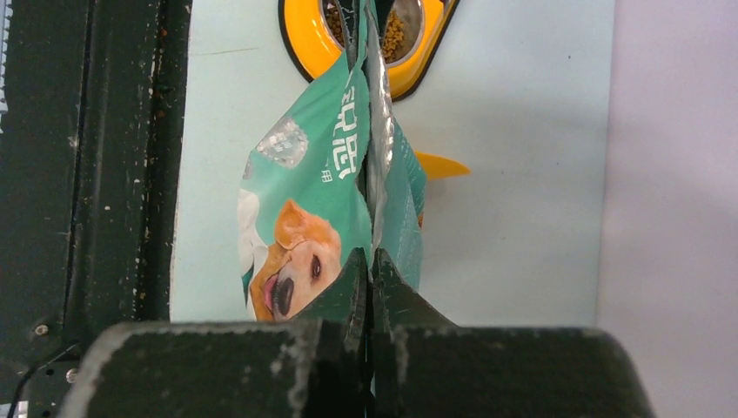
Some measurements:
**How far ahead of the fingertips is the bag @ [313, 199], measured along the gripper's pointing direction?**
About 5.0 cm, forward only.

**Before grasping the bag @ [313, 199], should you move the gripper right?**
No

